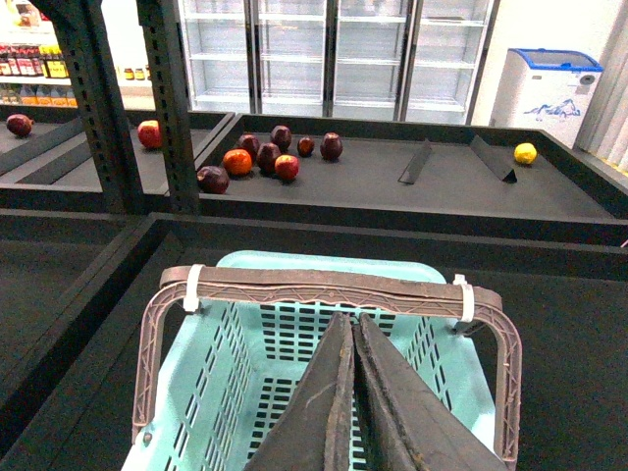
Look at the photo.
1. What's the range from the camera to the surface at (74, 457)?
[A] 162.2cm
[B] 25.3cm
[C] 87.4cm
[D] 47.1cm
D
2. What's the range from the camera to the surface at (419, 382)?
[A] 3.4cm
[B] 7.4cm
B
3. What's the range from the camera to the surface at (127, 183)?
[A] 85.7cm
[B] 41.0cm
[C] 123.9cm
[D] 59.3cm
A
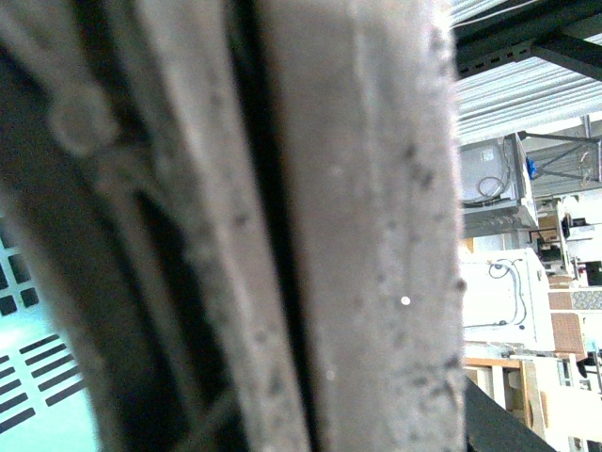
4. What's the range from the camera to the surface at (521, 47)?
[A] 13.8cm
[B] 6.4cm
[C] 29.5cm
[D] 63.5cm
D
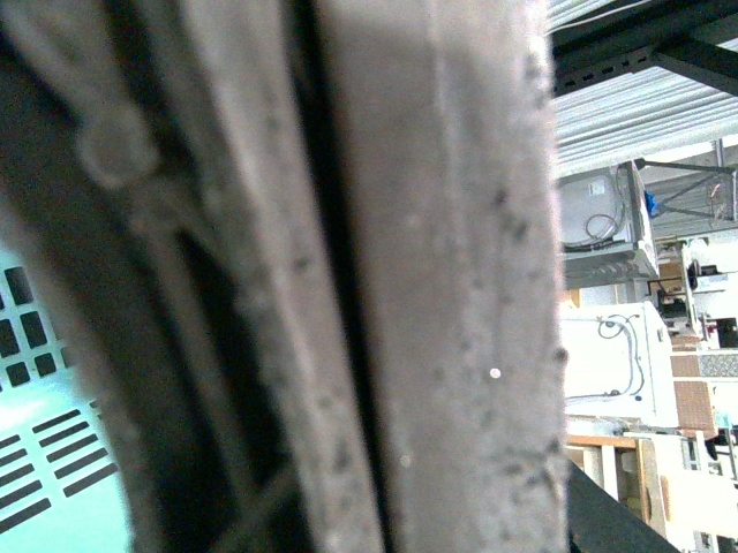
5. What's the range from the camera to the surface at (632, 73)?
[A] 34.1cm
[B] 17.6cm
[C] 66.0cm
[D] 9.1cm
C
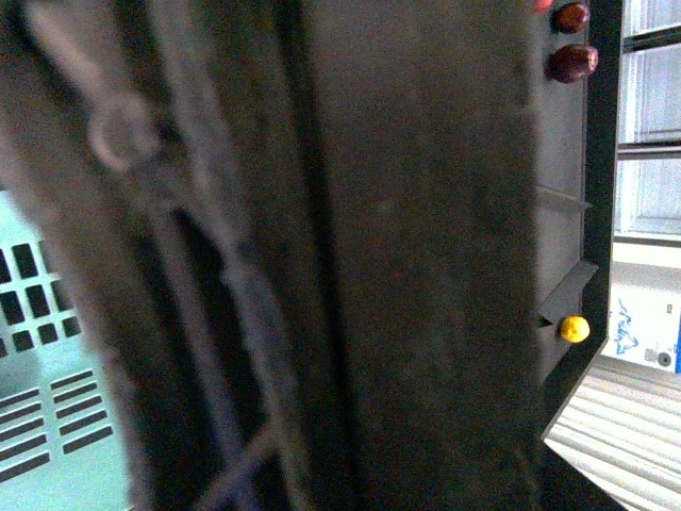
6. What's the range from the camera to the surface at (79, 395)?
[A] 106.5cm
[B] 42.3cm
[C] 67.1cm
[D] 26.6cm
D
